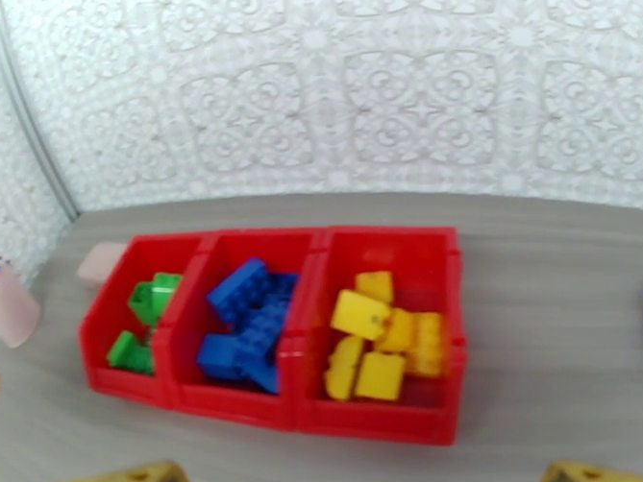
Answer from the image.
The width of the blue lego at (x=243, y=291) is 36 millimetres.
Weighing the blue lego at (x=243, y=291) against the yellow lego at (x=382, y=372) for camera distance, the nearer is the yellow lego.
